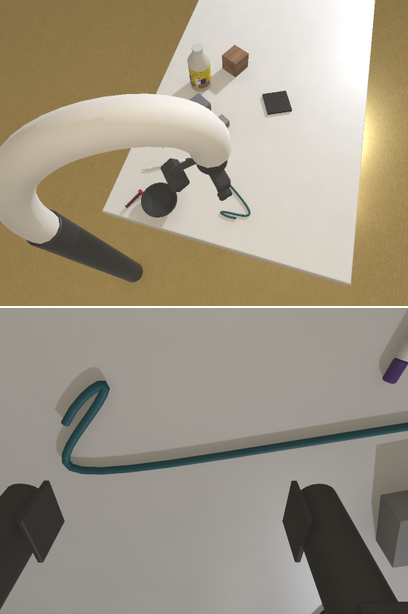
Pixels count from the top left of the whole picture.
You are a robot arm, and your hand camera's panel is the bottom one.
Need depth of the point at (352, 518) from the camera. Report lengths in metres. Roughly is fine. It's about 0.24 m away.
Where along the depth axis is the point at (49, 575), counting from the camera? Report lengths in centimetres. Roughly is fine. The depth is 28 cm.
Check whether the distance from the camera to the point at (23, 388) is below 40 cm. yes
